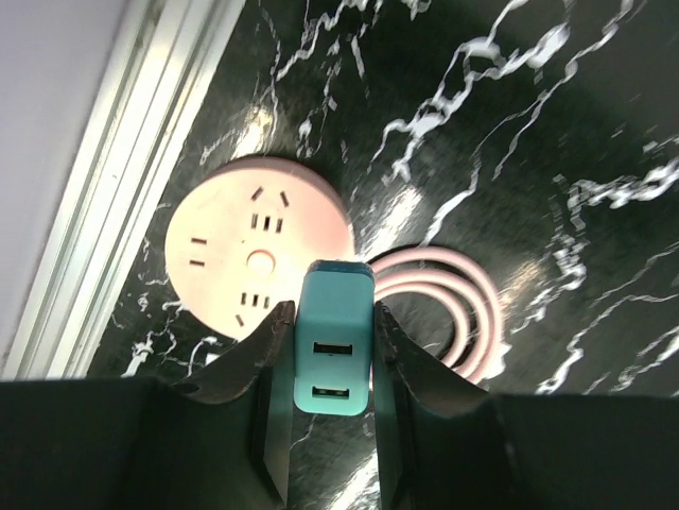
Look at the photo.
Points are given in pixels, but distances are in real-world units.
The estimated distance from point (238, 38) to point (527, 137) is 0.161 m.
The estimated distance from point (150, 240) to point (655, 408) is 0.252 m.
The estimated distance from point (306, 362) to point (506, 33) is 0.188 m.
The z-distance from the camera to point (527, 137) is 0.226 m.
